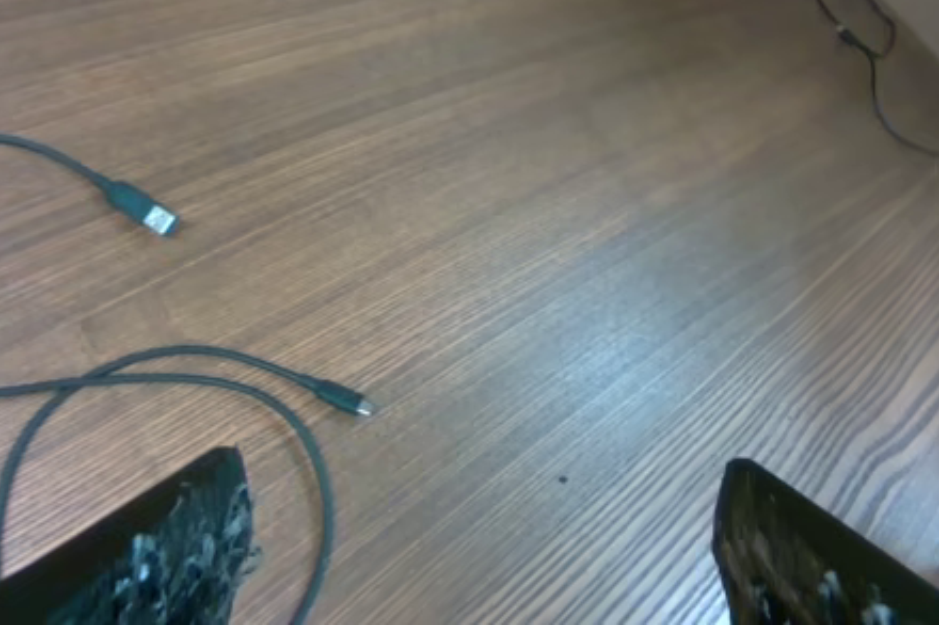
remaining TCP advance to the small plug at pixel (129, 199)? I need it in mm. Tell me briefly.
Roughly 267 mm.
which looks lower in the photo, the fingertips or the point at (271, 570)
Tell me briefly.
The point at (271, 570) is lower in the photo.
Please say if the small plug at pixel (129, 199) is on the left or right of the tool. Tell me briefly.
Left, that's it.
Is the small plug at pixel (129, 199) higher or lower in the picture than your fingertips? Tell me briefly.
The small plug at pixel (129, 199) is higher in the picture.
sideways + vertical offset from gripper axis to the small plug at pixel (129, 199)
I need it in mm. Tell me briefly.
You'd move 192 mm left and 68 mm down.
